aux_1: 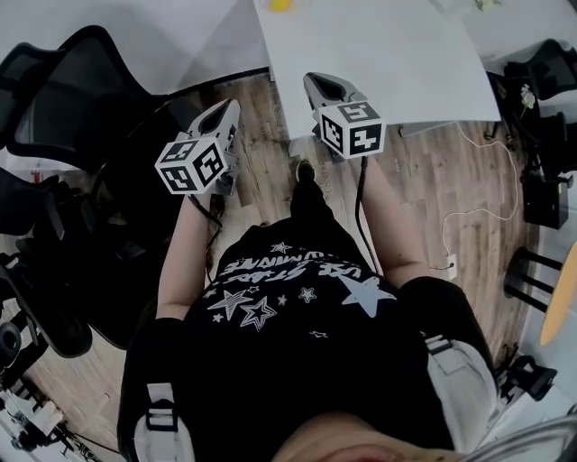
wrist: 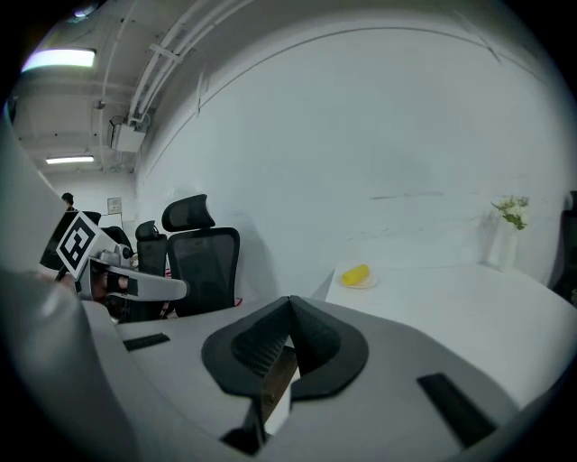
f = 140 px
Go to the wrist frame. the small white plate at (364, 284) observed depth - 46.4 centimetres
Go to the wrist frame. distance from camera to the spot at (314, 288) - 70.1 centimetres
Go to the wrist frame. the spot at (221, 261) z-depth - 68.1 centimetres
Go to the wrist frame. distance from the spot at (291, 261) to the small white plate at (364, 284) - 38.7 centimetres
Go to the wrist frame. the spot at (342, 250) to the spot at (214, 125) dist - 122.5 centimetres
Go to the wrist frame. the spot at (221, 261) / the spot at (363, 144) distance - 89.5 centimetres
